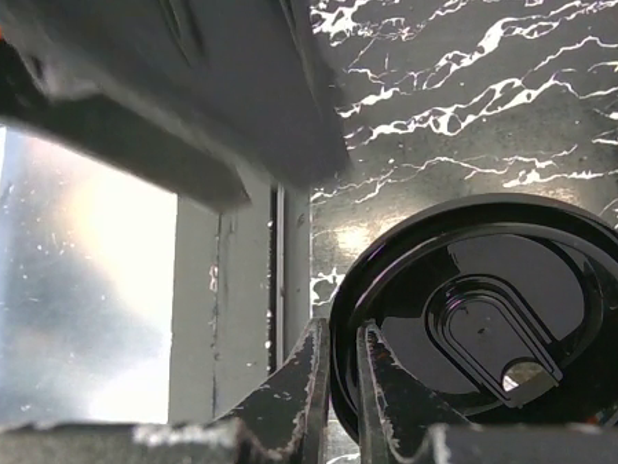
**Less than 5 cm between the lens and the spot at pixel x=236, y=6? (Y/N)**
N

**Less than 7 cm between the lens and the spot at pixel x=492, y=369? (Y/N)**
N

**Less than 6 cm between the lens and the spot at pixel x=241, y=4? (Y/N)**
N

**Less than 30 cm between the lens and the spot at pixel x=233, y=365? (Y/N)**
N

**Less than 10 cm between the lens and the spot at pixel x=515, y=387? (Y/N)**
N

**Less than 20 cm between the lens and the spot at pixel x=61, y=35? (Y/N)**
Y

